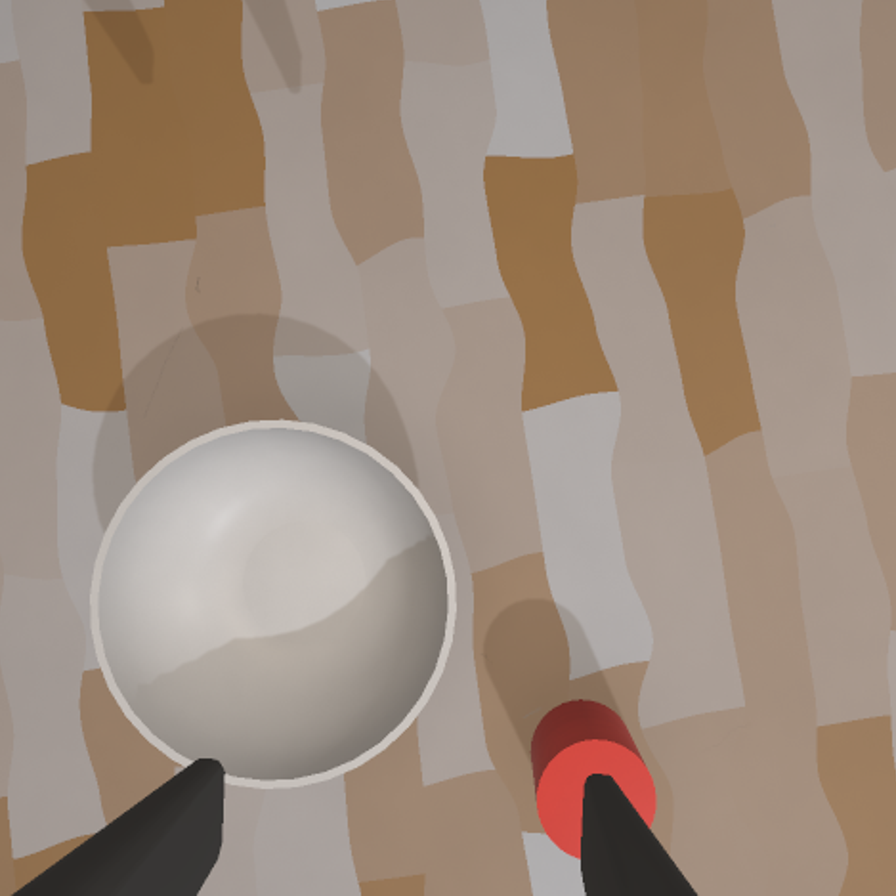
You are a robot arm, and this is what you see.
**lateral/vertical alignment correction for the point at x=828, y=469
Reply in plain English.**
The alignment correction needed for the point at x=828, y=469 in the gripper frame is 16.0 cm right and 3.9 cm up.

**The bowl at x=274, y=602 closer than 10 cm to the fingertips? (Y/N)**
N

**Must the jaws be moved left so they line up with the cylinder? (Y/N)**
N

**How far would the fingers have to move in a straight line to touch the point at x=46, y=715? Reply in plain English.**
The distance from the fingertips to the point at x=46, y=715 is 26.3 cm.

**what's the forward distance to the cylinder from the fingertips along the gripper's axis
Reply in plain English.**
The forward distance from the fingertips along the approach axis to the cylinder is 14.2 cm.

